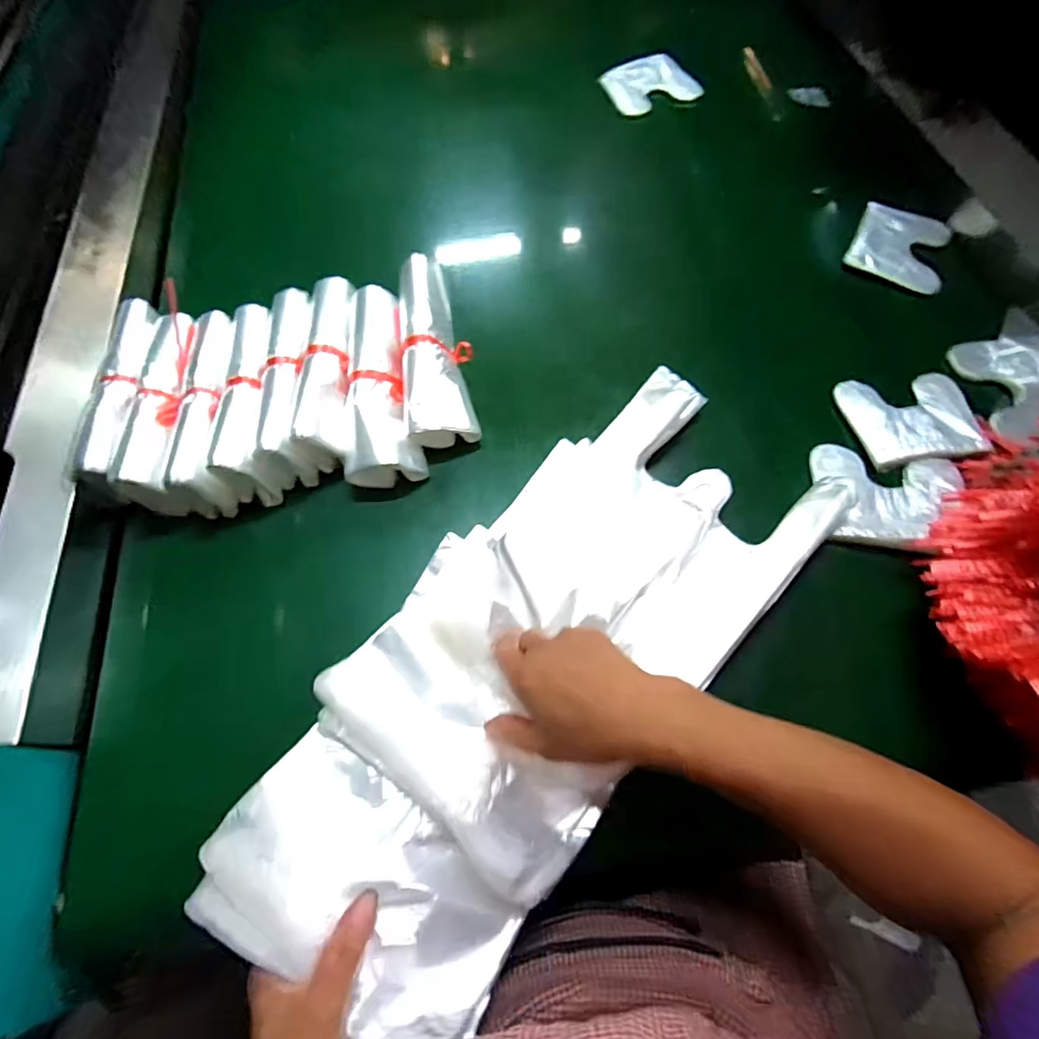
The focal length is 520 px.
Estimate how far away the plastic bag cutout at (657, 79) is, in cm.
76.0
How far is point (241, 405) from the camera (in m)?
0.483
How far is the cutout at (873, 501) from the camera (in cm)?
47.2
